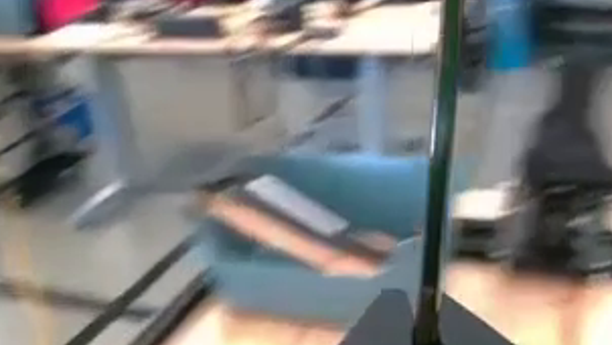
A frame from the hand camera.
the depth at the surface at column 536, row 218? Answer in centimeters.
That's 71.8 centimeters.

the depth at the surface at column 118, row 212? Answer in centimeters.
That's 295.5 centimeters.

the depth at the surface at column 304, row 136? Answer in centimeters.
That's 331.4 centimeters.

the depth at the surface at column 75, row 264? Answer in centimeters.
That's 256.9 centimeters.

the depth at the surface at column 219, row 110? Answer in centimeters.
That's 409.7 centimeters.

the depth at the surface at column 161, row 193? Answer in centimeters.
That's 309.8 centimeters.

